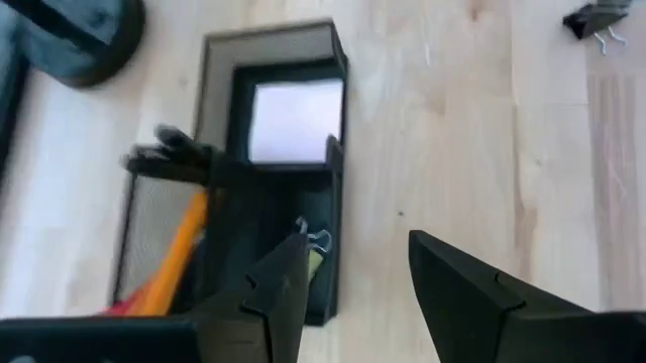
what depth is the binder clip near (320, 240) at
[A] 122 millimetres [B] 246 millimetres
B

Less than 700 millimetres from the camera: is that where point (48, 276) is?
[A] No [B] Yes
B

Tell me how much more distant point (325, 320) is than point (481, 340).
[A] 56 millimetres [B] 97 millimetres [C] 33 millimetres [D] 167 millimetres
D

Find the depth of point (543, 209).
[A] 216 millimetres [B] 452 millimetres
A

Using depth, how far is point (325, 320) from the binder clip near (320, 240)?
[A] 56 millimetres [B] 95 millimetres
A

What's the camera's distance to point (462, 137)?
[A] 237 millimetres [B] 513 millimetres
A

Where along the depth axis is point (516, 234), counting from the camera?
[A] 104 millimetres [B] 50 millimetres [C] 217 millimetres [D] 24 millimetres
C

